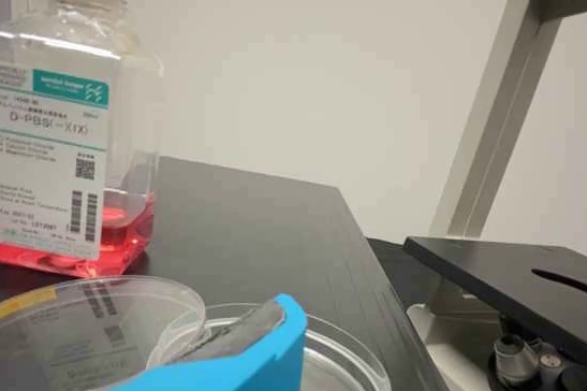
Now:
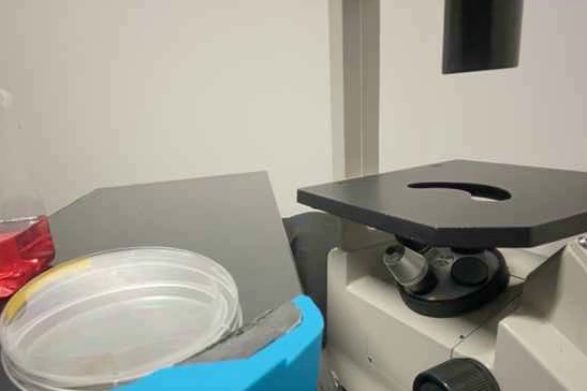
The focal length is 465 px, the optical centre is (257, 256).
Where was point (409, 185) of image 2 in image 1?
[534, 270]
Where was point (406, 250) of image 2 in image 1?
[524, 345]
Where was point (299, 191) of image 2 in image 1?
[410, 240]
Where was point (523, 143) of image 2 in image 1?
[581, 225]
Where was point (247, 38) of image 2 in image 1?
[342, 41]
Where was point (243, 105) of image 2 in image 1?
[317, 107]
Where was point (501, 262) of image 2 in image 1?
out of view
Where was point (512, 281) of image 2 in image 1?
out of view
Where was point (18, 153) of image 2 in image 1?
[154, 129]
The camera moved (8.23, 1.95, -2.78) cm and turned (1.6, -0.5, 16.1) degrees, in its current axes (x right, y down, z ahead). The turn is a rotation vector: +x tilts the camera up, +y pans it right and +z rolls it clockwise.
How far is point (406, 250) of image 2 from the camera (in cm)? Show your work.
Same point in image 1: (524, 345)
Lens distortion: small
Corrected for the turn = (524, 345) rotated by (-1.6, 0.5, -16.1) degrees = (547, 280)
Parallax in x = 547 - 406 = 141 px
Pixels from centre = 547 - 257 = 290 px
Depth = (focal length * move right - pixels from centre * move ahead) / parallax = (465 * 8.23 - 290 * (-2.78)) / 141 = (3826.95 - (-806.2)) / 141 = 4633.15 / 141 = 32.9 cm
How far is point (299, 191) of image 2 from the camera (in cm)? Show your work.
Same point in image 1: (410, 240)
Lens distortion: small
Corrected for the turn = (410, 240) rotated by (-1.6, 0.5, -16.1) degrees = (406, 210)
Parallax in x = 406 - 299 = 107 px
Pixels from centre = 406 - 257 = 149 px
Depth = (focal length * move right - pixels from centre * move ahead) / parallax = (465 * 8.23 - 149 * (-2.78)) / 107 = (3826.95 - (-414.22)) / 107 = 4241.17 / 107 = 39.6 cm
